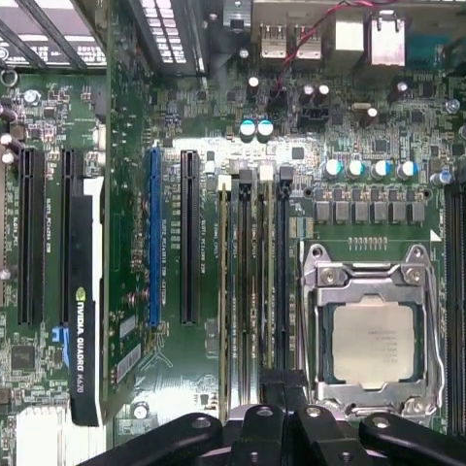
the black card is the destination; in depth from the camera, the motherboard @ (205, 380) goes closer
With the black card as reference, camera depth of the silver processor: farther.
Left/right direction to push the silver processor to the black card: left.
